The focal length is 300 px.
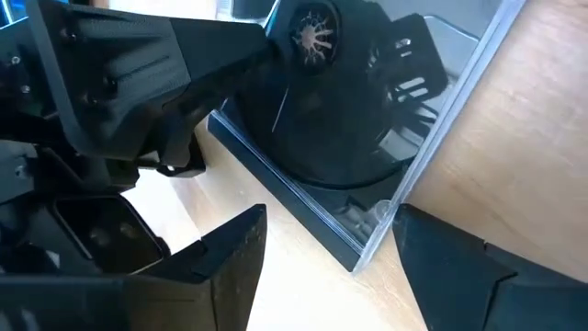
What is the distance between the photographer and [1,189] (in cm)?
12.0

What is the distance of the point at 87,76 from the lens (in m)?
0.105

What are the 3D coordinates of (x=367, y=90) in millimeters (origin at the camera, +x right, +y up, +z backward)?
(28, 31, -118)

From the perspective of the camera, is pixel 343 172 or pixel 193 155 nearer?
pixel 343 172

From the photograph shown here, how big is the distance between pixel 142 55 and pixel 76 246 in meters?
0.080

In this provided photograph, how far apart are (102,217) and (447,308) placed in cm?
13.8

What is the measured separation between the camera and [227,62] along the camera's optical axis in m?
0.125

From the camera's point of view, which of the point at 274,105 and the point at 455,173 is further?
the point at 274,105

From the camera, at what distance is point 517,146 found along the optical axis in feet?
0.284

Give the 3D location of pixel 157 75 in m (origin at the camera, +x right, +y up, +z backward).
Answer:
(-0.054, 0.036, -0.114)

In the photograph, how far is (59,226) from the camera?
0.119 m

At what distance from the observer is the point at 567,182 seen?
0.080 meters

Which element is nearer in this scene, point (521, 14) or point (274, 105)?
point (521, 14)

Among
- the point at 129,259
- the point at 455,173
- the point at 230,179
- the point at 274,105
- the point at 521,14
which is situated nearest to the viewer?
the point at 521,14

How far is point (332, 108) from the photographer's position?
132mm

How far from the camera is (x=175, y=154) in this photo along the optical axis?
17.1cm

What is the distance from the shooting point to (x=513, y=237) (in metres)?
0.092

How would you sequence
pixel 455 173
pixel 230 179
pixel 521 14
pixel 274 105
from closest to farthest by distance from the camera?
pixel 521 14, pixel 455 173, pixel 274 105, pixel 230 179

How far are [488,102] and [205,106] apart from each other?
0.411ft

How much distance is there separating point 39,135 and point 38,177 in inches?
0.72

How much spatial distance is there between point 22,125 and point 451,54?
16.6 cm

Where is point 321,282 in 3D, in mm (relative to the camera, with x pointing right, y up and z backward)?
(14, -64, -167)

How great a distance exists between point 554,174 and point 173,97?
130 millimetres
